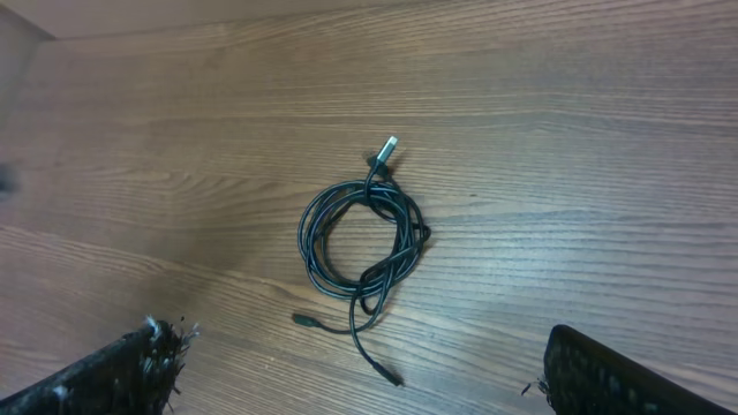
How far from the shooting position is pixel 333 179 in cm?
45.1

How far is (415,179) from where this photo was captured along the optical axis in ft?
1.367

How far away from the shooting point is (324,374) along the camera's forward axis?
15.53 inches

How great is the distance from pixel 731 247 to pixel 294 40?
1.760ft

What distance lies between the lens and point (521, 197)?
0.374m

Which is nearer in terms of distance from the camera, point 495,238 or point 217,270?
point 495,238

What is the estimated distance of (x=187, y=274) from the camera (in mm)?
487

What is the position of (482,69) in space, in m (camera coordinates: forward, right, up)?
(0.425, 0.133, 0.155)

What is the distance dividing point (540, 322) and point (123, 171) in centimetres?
61.0

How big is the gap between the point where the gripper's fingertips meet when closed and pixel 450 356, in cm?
29.7

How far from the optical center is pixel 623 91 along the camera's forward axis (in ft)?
1.207

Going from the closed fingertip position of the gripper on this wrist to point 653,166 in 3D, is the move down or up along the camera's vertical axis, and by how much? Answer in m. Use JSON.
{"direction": "up", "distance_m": 0.071}

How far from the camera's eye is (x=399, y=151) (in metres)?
0.432

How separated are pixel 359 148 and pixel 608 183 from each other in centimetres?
26.2

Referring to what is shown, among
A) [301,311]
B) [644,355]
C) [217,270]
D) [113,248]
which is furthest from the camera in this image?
[113,248]

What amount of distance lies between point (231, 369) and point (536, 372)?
32.7 centimetres

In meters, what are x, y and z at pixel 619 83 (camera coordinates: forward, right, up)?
(0.371, 0.255, 0.122)

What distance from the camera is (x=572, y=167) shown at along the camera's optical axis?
0.366 m

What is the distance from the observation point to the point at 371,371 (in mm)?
380

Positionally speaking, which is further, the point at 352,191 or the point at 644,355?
the point at 352,191

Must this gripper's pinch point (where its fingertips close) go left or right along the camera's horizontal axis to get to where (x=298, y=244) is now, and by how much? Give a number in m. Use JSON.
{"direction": "left", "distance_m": 0.080}

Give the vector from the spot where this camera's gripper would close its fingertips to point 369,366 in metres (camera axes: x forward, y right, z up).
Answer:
(0.287, 0.004, -0.129)

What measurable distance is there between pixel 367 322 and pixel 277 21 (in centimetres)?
45.0

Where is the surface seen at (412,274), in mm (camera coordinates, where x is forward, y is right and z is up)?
(391, 49, -72)

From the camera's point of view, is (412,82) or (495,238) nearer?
(495,238)

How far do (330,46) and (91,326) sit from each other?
1.681ft

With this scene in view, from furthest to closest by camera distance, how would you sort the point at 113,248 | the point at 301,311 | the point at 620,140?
the point at 113,248
the point at 301,311
the point at 620,140
